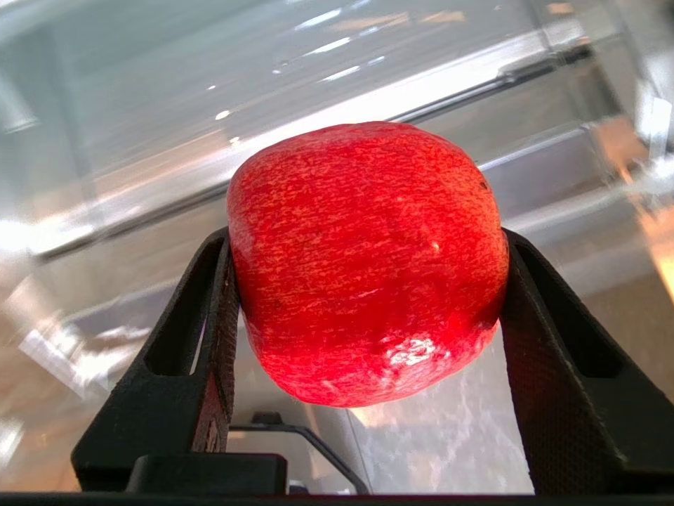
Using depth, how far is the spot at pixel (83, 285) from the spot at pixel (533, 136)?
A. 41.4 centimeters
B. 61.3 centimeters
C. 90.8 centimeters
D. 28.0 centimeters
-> A
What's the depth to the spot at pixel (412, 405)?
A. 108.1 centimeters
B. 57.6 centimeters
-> A
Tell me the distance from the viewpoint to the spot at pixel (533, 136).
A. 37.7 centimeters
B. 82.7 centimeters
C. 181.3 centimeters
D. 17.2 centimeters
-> A
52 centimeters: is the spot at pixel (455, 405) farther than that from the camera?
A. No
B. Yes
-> B
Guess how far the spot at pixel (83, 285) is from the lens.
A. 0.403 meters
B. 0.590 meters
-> A
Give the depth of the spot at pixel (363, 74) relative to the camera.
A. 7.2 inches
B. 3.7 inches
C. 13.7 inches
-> C
